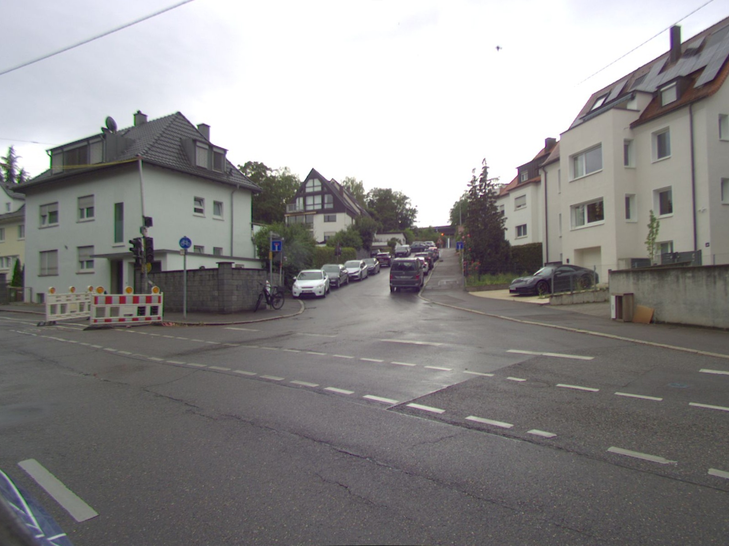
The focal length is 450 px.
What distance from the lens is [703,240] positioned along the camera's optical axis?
21.0 metres

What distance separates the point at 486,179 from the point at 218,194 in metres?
18.3

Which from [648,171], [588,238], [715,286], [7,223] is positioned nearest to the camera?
[715,286]

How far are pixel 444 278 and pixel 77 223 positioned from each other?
25278 mm

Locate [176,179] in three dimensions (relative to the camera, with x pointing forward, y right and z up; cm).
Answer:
(2661, -1082, 526)

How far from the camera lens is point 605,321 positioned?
41.9 feet

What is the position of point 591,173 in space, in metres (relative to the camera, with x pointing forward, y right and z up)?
(26.31, 13.40, 5.73)

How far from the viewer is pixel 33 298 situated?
30.4 meters

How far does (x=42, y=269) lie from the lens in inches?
1186

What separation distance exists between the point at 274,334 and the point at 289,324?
7.97ft

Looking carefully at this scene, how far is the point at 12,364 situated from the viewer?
28.5 ft

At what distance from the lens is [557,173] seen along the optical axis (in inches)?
1233

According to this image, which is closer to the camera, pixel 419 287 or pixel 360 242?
pixel 419 287

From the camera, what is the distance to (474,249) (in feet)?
101

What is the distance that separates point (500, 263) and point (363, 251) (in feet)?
78.0

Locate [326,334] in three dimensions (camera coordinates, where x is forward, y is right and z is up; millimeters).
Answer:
(12295, -1007, -1601)

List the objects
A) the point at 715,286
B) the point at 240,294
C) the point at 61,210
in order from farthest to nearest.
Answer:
the point at 61,210 → the point at 240,294 → the point at 715,286

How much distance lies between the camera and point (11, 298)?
105 feet

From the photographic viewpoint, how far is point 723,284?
10411 millimetres

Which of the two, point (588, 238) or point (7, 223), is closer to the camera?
point (588, 238)

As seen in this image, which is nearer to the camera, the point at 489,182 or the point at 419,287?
the point at 419,287

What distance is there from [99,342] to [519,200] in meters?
41.2

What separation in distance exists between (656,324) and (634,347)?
4.71 meters
